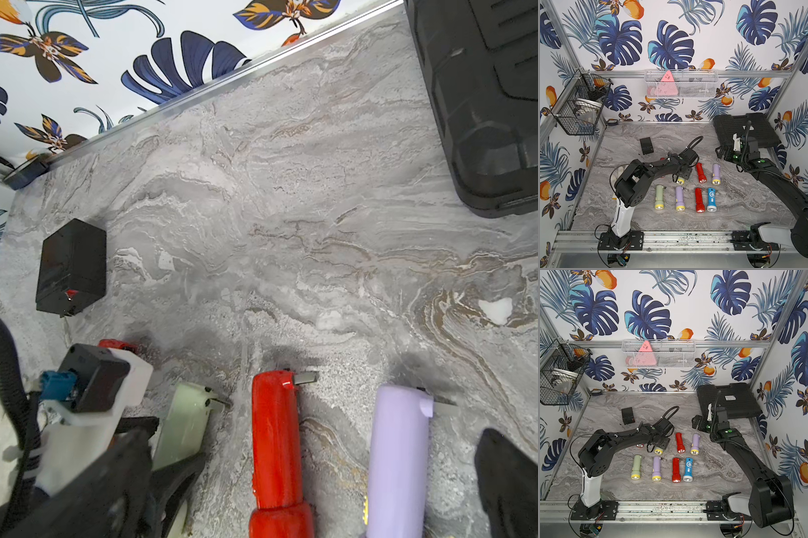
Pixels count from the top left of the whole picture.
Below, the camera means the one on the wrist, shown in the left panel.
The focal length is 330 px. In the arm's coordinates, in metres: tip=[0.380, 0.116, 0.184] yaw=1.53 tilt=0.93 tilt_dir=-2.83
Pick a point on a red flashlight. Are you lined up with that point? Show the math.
Red flashlight: pixel (278, 432)
Spot straight below the gripper: (410, 427)
Error right in the picture ≈ -0.101 m
Error up in the picture ≈ -0.006 m
Picture right, in the arm's axes = (cos(yaw), sin(yaw)) = (cos(1.53), sin(1.53)) = (0.041, 0.999)
Picture up, in the arm's axes = (-sin(yaw), cos(yaw)) = (-0.999, 0.041)
Move = error right × picture right + error up × picture up = -0.101 × (0.041, 0.999) + (-0.006) × (-0.999, 0.041) = (0.002, -0.101) m
New position = tip + move = (0.380, 0.116) + (0.002, -0.101) = (0.382, 0.015) m
Length of the move = √(0.002² + (-0.101)²) = 0.101 m
Lined up (within 0.02 m)? 0.101 ≥ 0.02, so no
